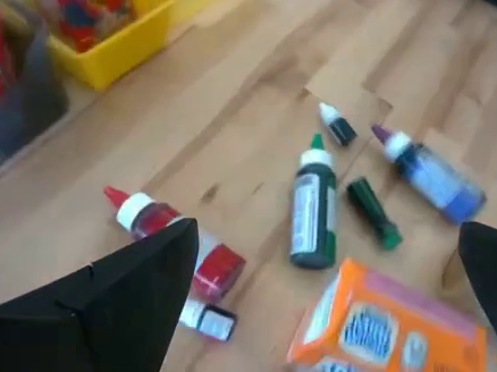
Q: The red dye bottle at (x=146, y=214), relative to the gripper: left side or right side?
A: left
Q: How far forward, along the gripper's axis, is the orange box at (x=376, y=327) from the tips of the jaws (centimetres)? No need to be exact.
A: roughly 3 cm
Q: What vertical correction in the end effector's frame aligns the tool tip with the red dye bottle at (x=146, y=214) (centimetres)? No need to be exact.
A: down by 6 cm
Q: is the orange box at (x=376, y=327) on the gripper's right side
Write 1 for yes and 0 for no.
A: 1
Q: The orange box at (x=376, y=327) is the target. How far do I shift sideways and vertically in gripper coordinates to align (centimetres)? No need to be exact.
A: right by 2 cm, down by 6 cm
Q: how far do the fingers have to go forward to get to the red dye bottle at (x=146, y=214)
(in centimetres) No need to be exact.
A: roughly 14 cm
